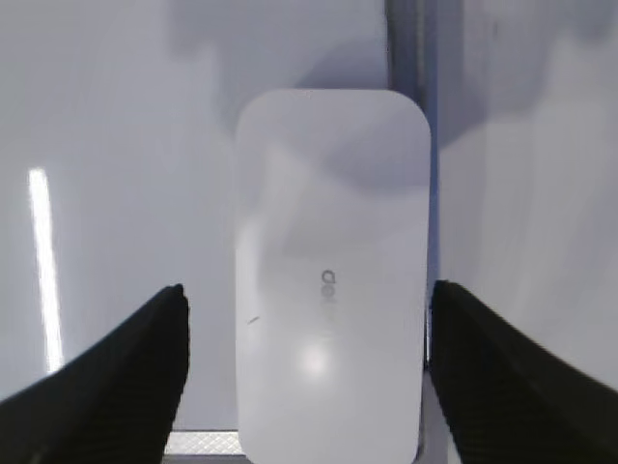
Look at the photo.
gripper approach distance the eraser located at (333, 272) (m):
0.028
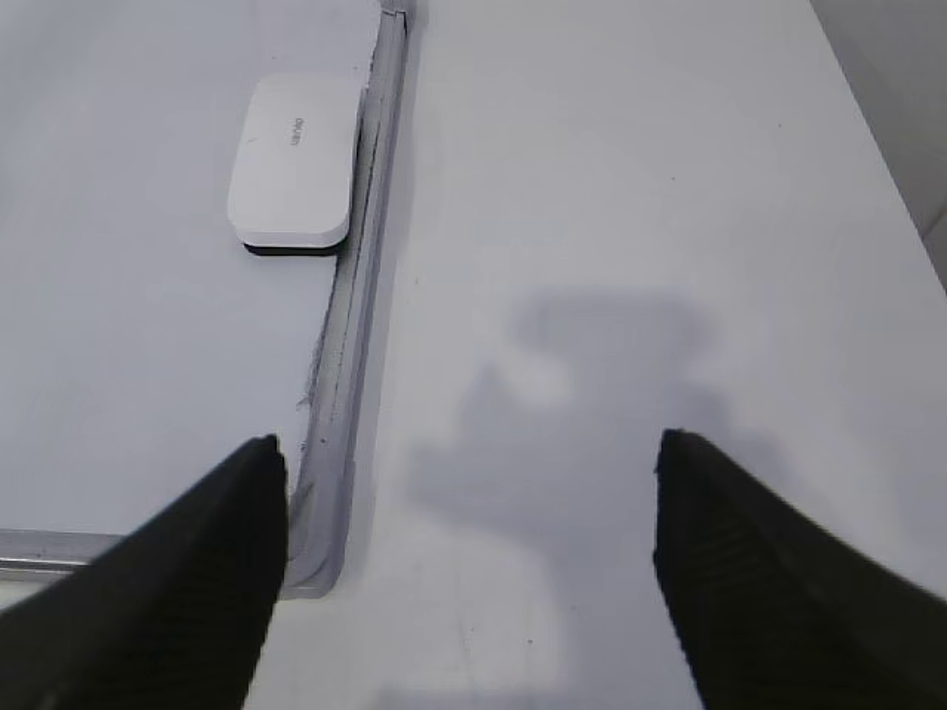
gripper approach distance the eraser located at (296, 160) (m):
0.294
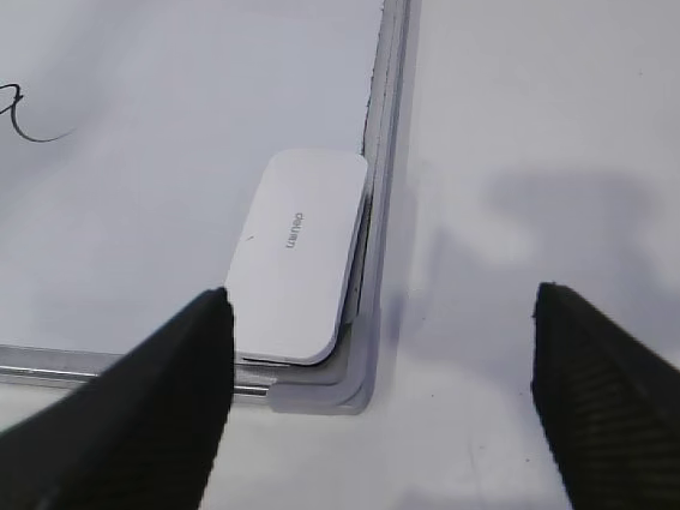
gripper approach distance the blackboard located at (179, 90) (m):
0.334
